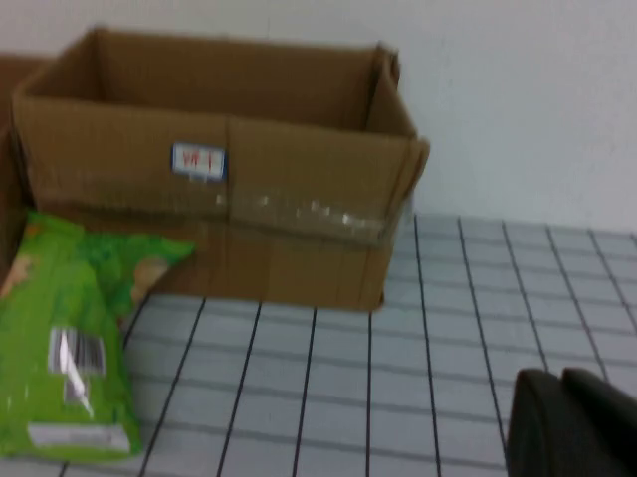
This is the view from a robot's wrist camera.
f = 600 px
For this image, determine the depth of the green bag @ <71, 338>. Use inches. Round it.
I'd say 15 in.
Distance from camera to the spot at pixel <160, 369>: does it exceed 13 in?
Yes
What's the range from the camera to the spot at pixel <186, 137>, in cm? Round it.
Roughly 40 cm from the viewpoint.
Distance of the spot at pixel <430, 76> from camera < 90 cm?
Yes
